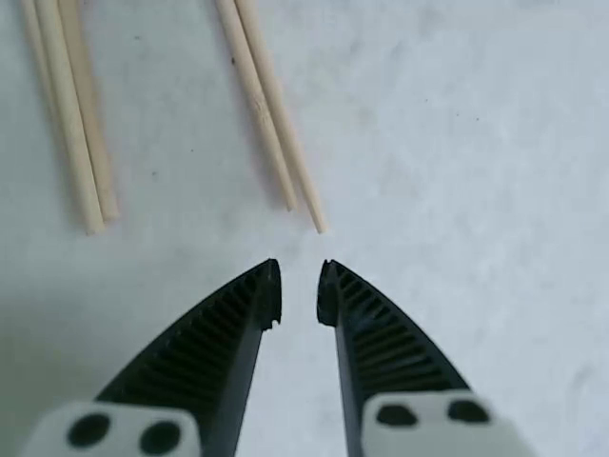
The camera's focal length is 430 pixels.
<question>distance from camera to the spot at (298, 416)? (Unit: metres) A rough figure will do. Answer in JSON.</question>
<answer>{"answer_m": 0.17}</answer>
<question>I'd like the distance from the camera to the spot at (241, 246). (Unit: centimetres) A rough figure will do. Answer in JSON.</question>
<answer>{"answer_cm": 16}</answer>
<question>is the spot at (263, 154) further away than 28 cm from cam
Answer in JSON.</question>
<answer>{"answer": false}</answer>
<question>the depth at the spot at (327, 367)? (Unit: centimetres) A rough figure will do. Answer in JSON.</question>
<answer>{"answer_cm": 17}</answer>
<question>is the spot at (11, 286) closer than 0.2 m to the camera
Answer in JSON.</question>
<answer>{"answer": true}</answer>
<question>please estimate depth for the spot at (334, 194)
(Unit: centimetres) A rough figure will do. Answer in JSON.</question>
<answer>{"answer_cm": 17}</answer>
